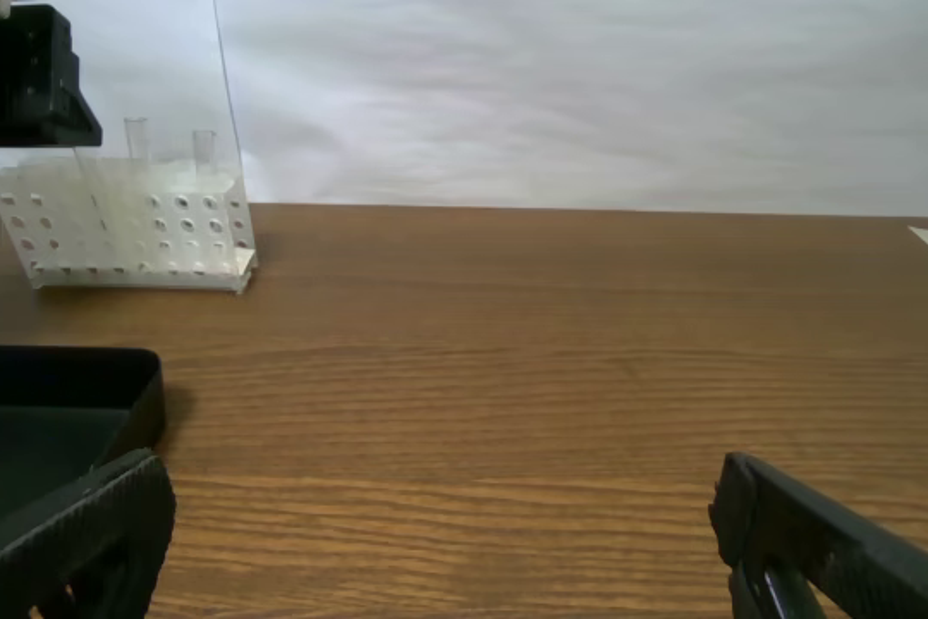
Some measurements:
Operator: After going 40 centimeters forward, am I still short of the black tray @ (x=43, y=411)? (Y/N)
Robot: N
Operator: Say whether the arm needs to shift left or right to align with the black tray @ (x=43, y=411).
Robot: left
